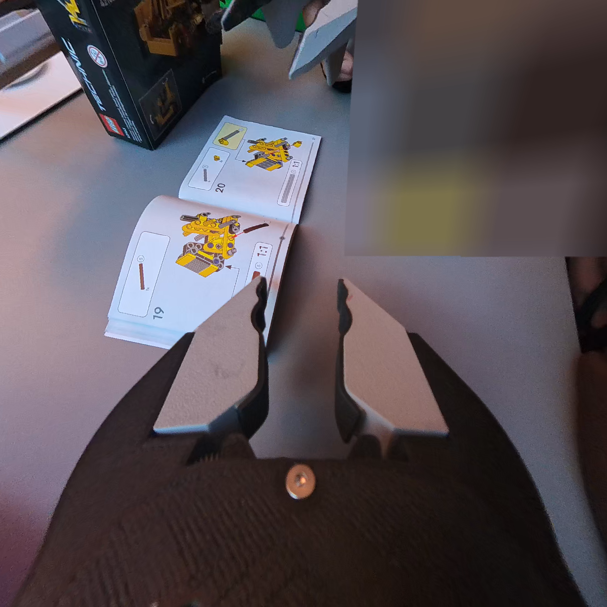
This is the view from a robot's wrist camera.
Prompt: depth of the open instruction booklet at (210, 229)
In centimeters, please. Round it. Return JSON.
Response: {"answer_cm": 17}

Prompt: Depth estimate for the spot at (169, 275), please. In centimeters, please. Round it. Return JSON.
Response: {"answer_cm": 16}

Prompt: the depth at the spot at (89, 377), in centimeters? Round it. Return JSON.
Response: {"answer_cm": 15}

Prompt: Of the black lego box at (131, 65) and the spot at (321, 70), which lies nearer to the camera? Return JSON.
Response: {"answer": "black lego box at (131, 65)"}

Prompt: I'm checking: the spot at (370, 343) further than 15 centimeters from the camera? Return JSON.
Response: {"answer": false}

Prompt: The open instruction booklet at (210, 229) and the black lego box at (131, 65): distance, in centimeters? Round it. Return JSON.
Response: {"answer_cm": 14}

